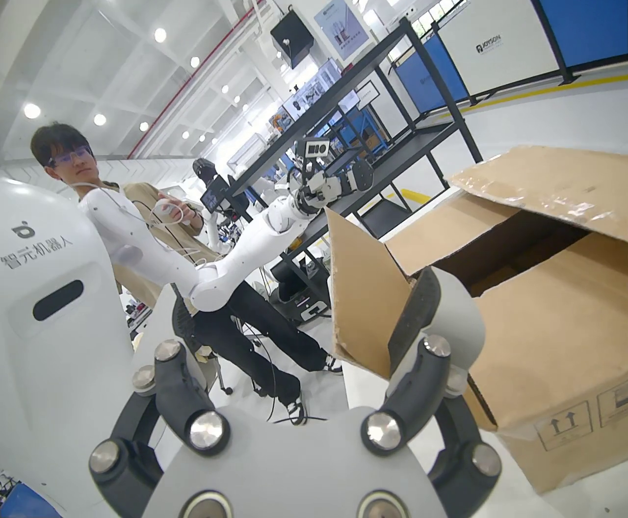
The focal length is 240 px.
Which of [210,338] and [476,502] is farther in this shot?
[210,338]

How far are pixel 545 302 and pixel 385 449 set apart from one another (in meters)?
0.203

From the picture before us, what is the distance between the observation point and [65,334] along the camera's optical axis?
26.9 centimetres

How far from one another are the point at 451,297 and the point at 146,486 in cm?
10.0

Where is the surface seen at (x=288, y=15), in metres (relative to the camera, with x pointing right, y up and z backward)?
(-0.229, 3.589, -3.180)

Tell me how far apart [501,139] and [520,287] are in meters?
2.511

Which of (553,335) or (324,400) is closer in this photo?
(553,335)

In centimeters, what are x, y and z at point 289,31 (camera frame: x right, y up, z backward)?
(-22.1, 340.6, -327.5)

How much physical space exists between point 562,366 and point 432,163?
3.926ft

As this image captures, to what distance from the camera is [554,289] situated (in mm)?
171

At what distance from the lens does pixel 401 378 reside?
7.1 cm

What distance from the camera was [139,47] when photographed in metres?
3.299

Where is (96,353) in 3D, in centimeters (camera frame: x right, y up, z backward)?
(-27.4, -12.0, -30.9)

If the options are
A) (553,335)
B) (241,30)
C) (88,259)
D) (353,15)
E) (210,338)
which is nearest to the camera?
(553,335)

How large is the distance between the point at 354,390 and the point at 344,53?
174.23 inches

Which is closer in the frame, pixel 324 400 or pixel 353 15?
pixel 324 400

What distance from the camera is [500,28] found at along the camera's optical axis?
6.386 feet

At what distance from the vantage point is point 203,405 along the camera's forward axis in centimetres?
6.3

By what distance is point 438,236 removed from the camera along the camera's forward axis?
0.963 feet

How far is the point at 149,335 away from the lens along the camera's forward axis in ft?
0.287

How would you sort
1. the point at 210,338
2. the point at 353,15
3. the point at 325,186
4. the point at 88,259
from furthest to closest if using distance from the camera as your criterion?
1. the point at 353,15
2. the point at 210,338
3. the point at 325,186
4. the point at 88,259

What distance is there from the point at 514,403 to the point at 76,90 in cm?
525.6

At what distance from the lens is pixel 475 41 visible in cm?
225.6
